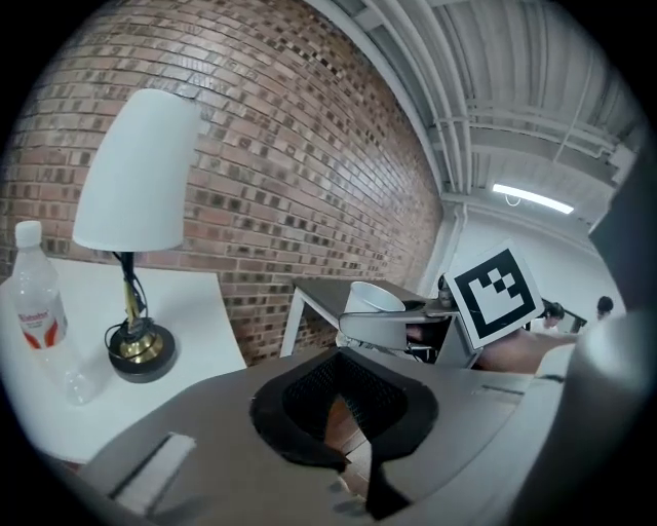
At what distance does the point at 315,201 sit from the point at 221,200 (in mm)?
448

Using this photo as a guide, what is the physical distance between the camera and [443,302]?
0.124 metres

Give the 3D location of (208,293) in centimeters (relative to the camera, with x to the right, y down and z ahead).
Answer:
(-39.9, 9.2, 42.1)

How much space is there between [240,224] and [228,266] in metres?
0.187

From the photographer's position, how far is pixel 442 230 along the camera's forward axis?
114.73 inches

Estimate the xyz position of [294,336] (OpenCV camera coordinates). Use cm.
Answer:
(-23.5, 44.4, 89.4)

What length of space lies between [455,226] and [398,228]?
207.6 cm

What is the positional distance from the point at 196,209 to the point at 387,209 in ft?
4.286

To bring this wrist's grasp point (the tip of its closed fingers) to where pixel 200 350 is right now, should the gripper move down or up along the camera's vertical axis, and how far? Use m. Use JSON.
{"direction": "down", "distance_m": 0.120}

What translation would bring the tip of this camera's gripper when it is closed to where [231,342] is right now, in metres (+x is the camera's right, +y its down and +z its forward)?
(-0.232, 0.120, 0.179)

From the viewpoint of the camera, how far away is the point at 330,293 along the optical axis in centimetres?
80.0

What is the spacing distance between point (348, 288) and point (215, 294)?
0.737m

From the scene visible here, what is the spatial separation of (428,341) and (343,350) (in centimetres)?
8.5

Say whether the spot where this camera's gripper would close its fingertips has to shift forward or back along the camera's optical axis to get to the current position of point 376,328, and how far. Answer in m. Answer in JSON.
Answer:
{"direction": "forward", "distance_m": 0.034}

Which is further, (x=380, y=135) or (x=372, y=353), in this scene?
(x=380, y=135)

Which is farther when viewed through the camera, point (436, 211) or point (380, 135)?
point (436, 211)

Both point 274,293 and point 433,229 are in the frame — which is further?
point 433,229

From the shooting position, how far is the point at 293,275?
83.9cm

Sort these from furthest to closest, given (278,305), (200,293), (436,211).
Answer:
(436,211), (278,305), (200,293)

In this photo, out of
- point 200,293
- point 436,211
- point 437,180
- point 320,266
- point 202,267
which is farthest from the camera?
point 436,211

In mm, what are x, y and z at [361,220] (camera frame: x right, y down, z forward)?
(214, -321, 1079)

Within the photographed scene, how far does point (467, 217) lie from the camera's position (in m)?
2.475

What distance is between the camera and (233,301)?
2.123 feet

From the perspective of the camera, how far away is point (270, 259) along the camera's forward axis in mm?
717

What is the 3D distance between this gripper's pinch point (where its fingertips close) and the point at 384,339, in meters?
0.055

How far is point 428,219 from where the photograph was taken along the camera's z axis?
219.0 cm

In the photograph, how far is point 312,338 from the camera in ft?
3.744
